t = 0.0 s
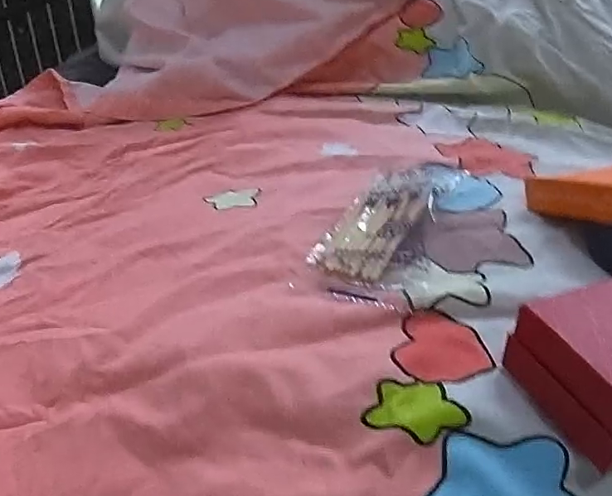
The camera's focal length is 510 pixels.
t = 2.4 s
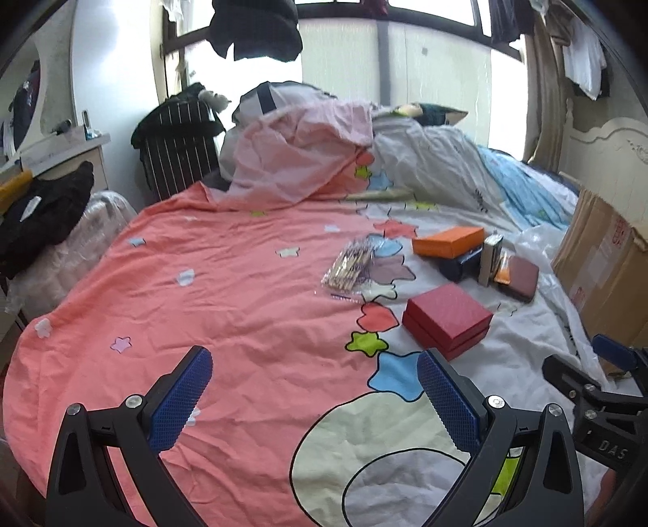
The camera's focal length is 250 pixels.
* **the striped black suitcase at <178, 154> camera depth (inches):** 29
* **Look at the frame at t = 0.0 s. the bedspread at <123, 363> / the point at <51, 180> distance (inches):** 10
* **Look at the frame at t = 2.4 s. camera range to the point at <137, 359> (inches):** 9
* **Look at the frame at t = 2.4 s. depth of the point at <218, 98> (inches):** 29
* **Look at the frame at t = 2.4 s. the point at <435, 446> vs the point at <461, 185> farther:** point at <461, 185>
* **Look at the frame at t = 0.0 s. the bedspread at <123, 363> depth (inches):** 8
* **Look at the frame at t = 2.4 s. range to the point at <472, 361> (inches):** 8
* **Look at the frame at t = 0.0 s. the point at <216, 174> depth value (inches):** 14
